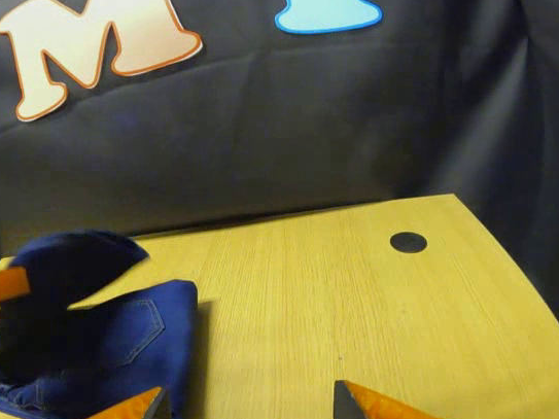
- Give the depth of the table seen at (392, 338) relative to the camera.
A) 31 centimetres B) 56 centimetres
- A) 31 centimetres
- When you look at this photo, can you tell me which of the two, pixel (196, 224) or the jeans seen at (104, 348), is positioned farther away from the camera that took it?
A) the jeans seen at (104, 348) B) pixel (196, 224)
- B) pixel (196, 224)
- How far is pixel (432, 387) from me, looking through this camera?
A) 14 centimetres B) 24 centimetres
- B) 24 centimetres
- Need to know the nearer one: pixel (252, 214) or pixel (185, 371).
A) pixel (185, 371) B) pixel (252, 214)
- A) pixel (185, 371)
- Is pixel (234, 42) nearer the camera than pixel (110, 164), or is it the reverse?
A) pixel (234, 42) B) pixel (110, 164)
- A) pixel (234, 42)
- Camera distance of pixel (409, 234)?
A) 102 centimetres B) 48 centimetres C) 217 centimetres
- B) 48 centimetres
- I need the actual distance from the jeans seen at (104, 348) to the table seen at (392, 338), not the on-screen one.
A) 32 centimetres B) 21 centimetres
- A) 32 centimetres
- Find the real distance, not the image one, between pixel (252, 214) and pixel (196, 224).
A) 20 centimetres B) 11 centimetres
- B) 11 centimetres
